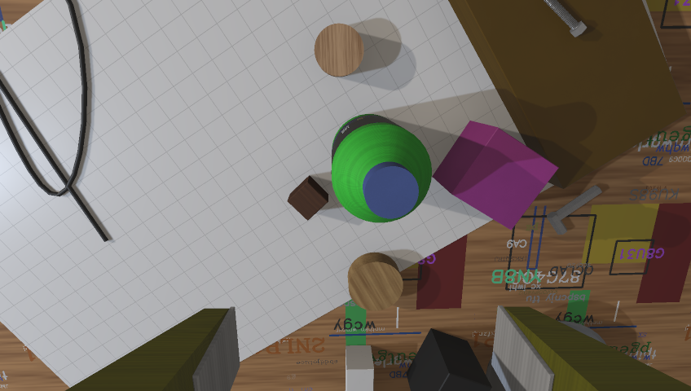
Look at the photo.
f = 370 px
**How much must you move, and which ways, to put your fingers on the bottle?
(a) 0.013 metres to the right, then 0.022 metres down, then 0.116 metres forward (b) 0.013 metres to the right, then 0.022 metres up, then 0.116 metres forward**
b

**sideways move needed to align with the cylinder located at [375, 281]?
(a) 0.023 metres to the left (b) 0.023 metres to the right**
b

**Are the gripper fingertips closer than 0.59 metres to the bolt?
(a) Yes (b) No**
a

